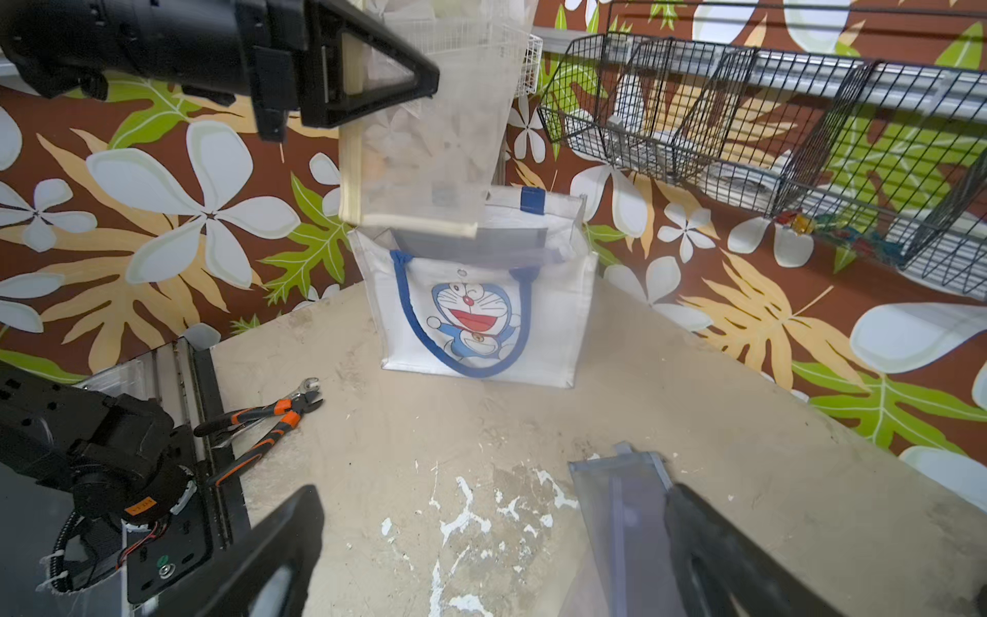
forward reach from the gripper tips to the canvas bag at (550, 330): 36.2 centimeters
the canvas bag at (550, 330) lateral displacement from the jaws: Right by 8.0 centimeters
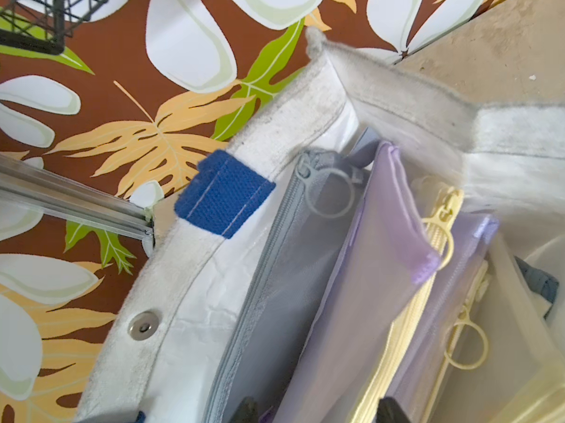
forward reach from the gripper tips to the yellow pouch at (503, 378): 3.5 centimeters
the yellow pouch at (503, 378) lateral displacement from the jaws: Right by 8.2 centimeters
